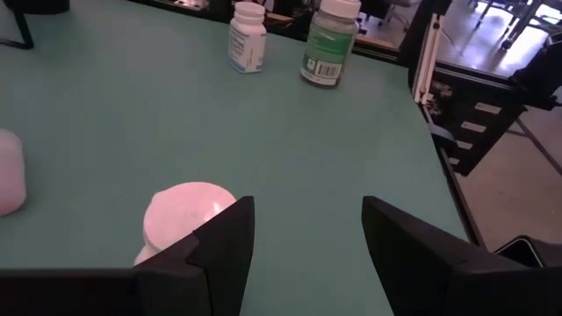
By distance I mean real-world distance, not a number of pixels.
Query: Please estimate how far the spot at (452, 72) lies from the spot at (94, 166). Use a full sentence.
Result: Going straight from the spot at (452, 72) to the spot at (94, 166) covers 57.0 centimetres.
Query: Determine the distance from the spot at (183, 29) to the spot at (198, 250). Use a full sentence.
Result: Measured in 3D, the distance from the spot at (183, 29) to the spot at (198, 250) is 53.1 centimetres.
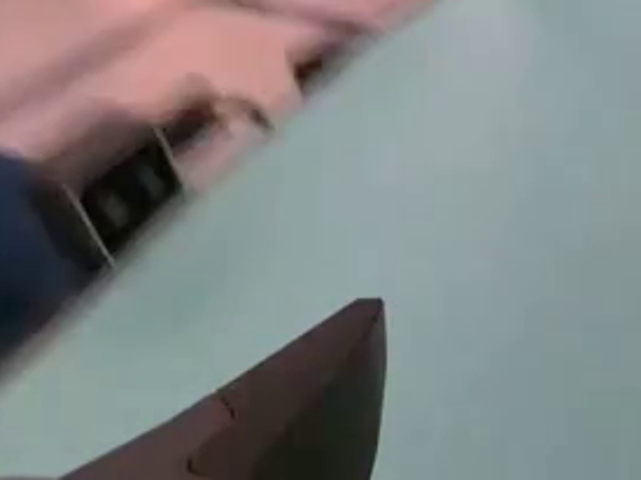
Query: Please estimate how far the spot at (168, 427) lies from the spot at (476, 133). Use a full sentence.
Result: Going straight from the spot at (168, 427) to the spot at (476, 133) covers 27.9 centimetres.
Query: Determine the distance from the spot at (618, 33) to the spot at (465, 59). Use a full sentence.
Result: Measured in 3D, the distance from the spot at (618, 33) to the spot at (465, 59) is 8.4 centimetres.
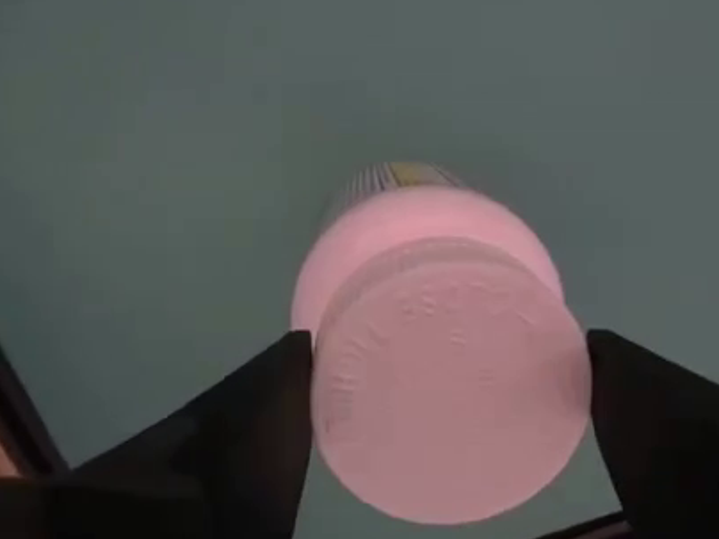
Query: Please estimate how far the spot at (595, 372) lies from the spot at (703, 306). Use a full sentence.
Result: Going straight from the spot at (595, 372) to the spot at (703, 306) covers 16.9 centimetres.
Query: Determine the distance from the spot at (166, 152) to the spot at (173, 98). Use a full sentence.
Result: Measured in 3D, the distance from the spot at (166, 152) to the spot at (173, 98) is 1.9 centimetres.
